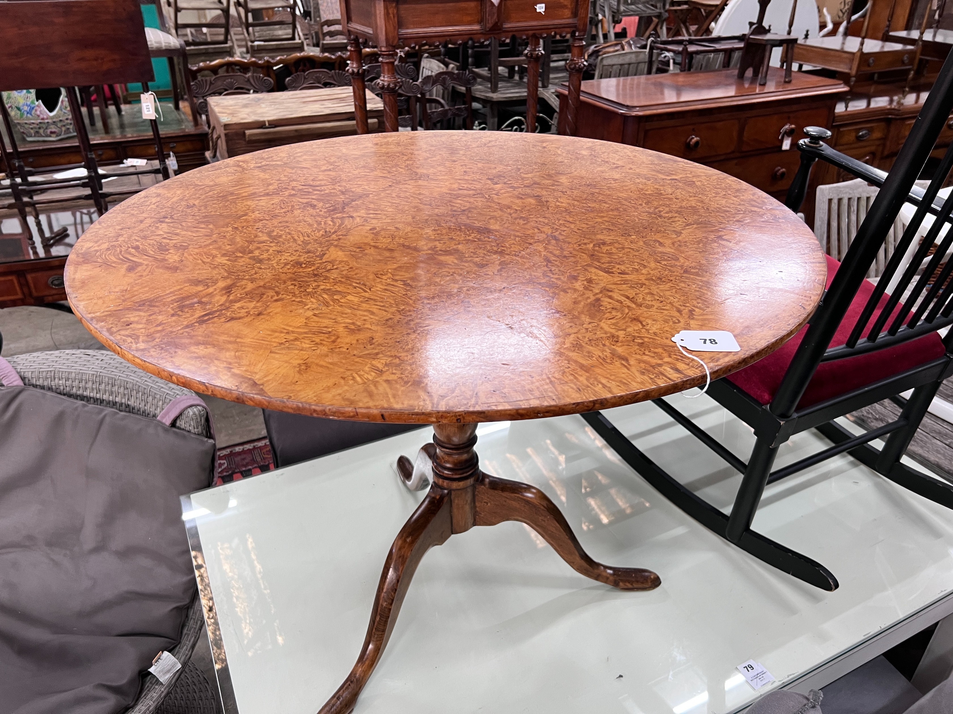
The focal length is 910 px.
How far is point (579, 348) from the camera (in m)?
1.119
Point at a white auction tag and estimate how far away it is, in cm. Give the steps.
Position in the image: (707, 341)
Edge pixels: (672, 338), (737, 343)
Apparent span = √((737 - 672)² + (343 - 338)²) = 65 px
True span ≈ 8.0 cm
Depth = focal length × true span / apparent span = 910 × 8.0 / 65 = 112.0 cm
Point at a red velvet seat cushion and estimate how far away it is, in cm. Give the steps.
Position in the image: (838, 369)
Edge pixels: (729, 380), (937, 334)
Apparent span = √((937 - 729)² + (380 - 334)²) = 213 px
True span ≈ 34.9 cm
Depth = focal length × true span / apparent span = 910 × 34.9 / 213 = 149.1 cm
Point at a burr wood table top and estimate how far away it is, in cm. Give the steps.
Position in the image: (443, 274)
Edge pixels: (66, 280), (820, 269)
Apparent span = √((820 - 66)² + (280 - 269)²) = 754 px
True span ≈ 106.0 cm
Depth = focal length × true span / apparent span = 910 × 106.0 / 754 = 127.9 cm
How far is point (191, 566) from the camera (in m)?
1.720
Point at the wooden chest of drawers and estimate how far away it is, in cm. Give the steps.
Position in the image: (712, 119)
Edge pixels: (563, 102), (829, 125)
Apparent span = √((829 - 563)² + (125 - 102)²) = 267 px
True span ≈ 88.8 cm
Depth = focal length × true span / apparent span = 910 × 88.8 / 267 = 302.7 cm
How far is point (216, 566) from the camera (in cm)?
167.5
